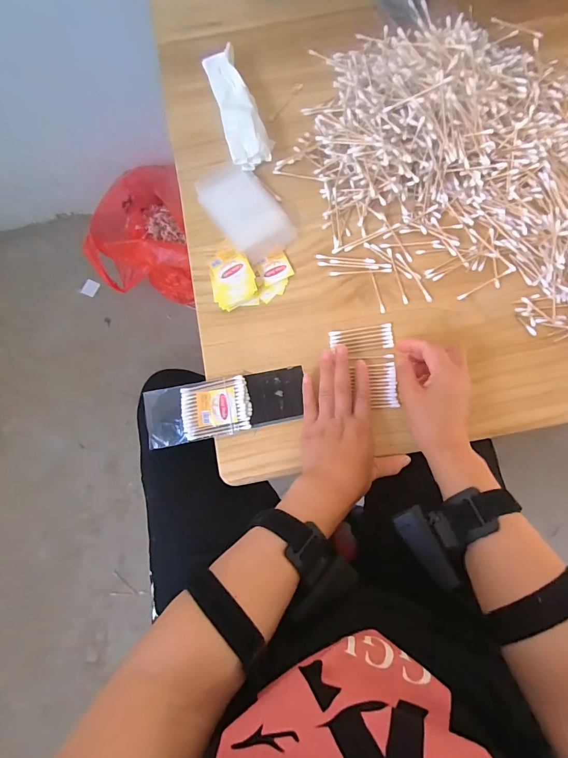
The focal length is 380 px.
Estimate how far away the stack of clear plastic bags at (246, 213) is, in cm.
46.7
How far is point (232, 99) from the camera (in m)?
0.47
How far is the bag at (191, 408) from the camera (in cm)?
42.0
